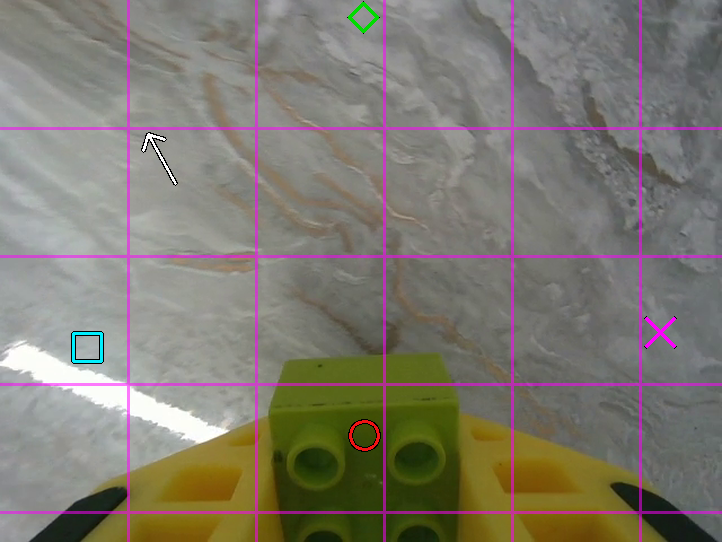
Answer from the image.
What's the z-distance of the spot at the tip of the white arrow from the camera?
11.8 cm
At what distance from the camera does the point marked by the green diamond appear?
11.9 cm
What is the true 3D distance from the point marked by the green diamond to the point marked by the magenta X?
12.1 cm
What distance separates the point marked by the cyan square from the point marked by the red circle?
8.9 cm
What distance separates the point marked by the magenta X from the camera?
12.5 cm
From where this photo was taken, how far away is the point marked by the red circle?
7.0 cm
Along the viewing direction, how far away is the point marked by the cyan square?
11.8 cm
